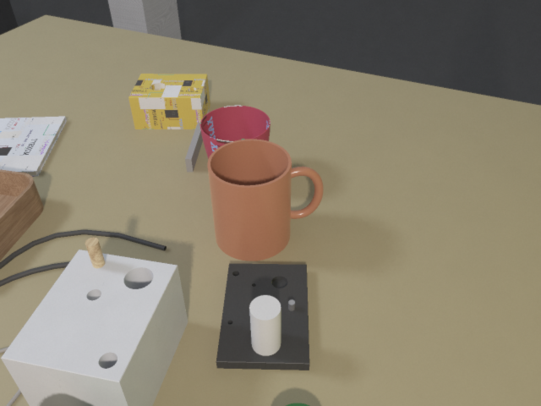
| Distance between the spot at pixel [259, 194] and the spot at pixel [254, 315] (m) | 0.127 meters |
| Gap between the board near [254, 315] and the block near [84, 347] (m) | 0.034 meters |
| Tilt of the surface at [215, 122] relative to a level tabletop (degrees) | 84 deg |
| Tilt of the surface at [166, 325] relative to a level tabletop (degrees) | 90 deg |
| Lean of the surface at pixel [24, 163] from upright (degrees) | 90 deg |
